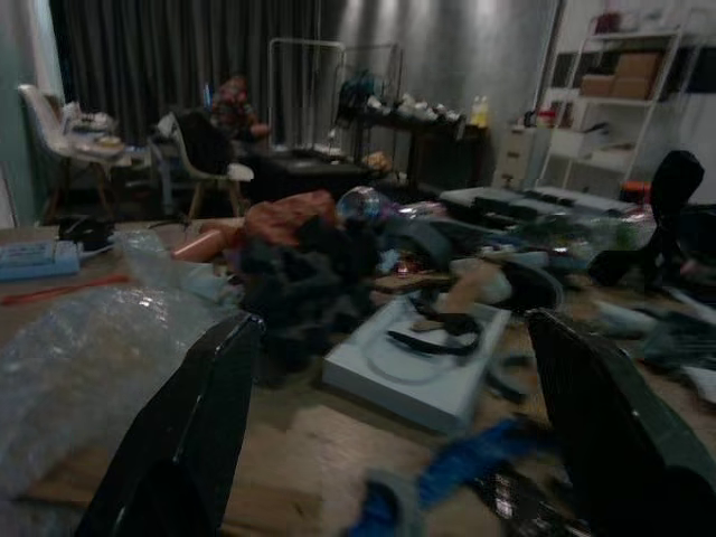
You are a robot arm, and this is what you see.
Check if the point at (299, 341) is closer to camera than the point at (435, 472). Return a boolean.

false

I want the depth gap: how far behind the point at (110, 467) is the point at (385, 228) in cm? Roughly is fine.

54

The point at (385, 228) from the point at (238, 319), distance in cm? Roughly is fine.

51

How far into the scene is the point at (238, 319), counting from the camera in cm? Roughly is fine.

10

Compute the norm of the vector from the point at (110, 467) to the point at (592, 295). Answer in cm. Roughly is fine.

58

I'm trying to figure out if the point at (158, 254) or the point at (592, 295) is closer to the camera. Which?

point at (158, 254)

